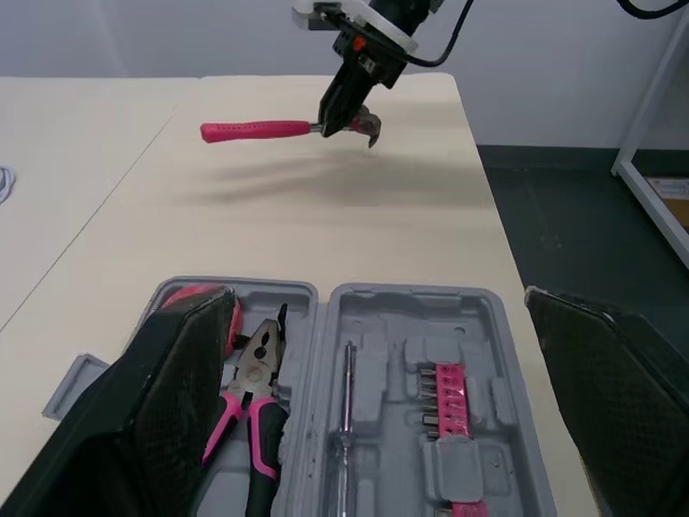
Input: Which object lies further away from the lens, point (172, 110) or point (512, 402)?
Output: Point (172, 110) is the more distant one.
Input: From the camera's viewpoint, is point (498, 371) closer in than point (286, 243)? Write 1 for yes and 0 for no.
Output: 1
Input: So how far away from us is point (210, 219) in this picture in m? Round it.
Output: It's roughly 0.40 m from the lens.
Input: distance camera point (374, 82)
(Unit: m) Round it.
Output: It's 0.37 m away.
